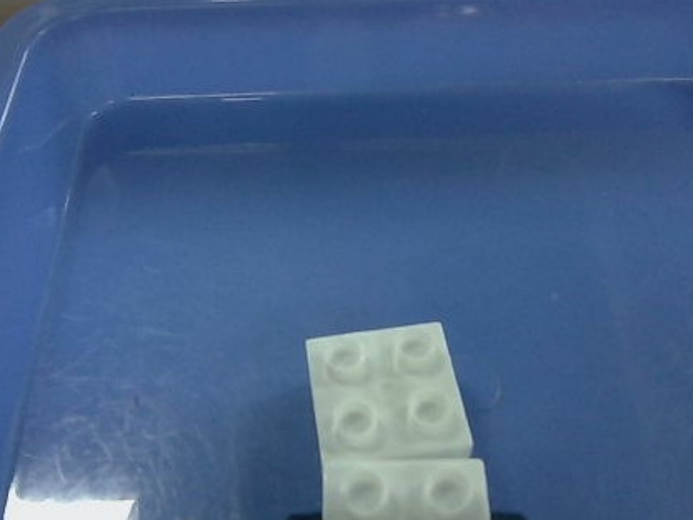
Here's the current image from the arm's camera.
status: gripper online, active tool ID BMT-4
[request] Point 332,260 further away than point 317,467? Write 1 for yes and 0 for no.
[reply] 1
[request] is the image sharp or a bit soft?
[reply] a bit soft and grainy
[request] Farther one, the blocks at 395,500 or the tray at 147,219? Reply in plain English.
[reply] Between the tray at 147,219 and the blocks at 395,500, the one that lies farther from the camera is the tray.
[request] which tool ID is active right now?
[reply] The active tool ID is BMT-4.
[request] How long would a straight line from the blocks at 395,500 to the tray at 147,219 be? Reply in plain English.
[reply] As the crow flies, the blocks at 395,500 to the tray at 147,219 is 12.1 cm.
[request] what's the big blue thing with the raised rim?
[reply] a plastic tray
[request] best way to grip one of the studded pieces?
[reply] by its flat opposite sides
